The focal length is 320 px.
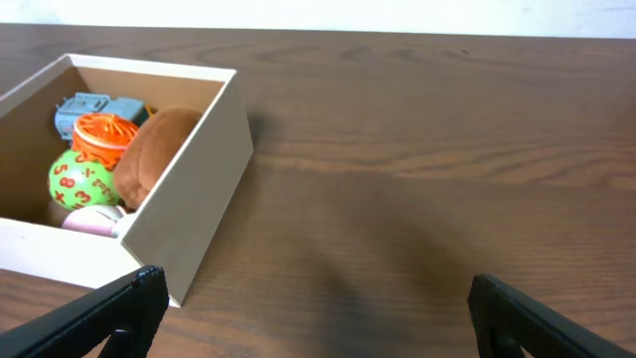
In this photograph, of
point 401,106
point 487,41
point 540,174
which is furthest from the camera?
point 487,41

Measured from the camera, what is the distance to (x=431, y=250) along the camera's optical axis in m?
0.286

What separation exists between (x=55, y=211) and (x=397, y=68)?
467 millimetres

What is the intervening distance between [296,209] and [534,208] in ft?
0.766

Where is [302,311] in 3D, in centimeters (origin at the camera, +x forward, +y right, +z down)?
(25.1, -1.0, 10.5)

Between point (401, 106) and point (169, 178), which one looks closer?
point (169, 178)

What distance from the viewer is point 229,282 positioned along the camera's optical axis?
0.267 metres

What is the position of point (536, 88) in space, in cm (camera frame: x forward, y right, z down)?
(45.3, 31.4, -12.7)

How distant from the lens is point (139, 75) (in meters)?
0.319

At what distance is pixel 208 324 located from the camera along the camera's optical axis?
245 mm

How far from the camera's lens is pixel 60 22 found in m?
0.619

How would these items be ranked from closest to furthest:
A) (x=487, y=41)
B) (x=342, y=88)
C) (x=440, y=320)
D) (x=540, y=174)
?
(x=440, y=320)
(x=540, y=174)
(x=342, y=88)
(x=487, y=41)

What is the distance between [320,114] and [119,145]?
232 millimetres

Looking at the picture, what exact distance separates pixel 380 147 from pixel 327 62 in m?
0.206

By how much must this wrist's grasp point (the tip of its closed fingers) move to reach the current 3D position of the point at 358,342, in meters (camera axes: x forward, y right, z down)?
(0.141, 0.032, 0.086)

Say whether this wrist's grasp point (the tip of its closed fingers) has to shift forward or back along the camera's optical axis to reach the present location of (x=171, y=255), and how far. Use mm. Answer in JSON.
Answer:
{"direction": "forward", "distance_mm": 136}

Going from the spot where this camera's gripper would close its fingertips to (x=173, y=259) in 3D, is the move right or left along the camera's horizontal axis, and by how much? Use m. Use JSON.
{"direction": "left", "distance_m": 0.103}

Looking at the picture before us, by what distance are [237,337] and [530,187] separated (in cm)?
31.6

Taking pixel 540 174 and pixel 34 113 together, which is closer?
pixel 34 113

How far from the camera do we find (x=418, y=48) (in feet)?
1.750

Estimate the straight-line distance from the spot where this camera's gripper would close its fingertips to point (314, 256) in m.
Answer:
0.192

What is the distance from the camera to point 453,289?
261 millimetres

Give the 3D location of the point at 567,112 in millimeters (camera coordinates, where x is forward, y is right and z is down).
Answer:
(414, 328, -84)

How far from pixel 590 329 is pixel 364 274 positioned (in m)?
0.171

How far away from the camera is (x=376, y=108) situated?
42.4 cm

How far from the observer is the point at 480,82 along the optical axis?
0.465 m

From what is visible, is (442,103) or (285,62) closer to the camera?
(442,103)
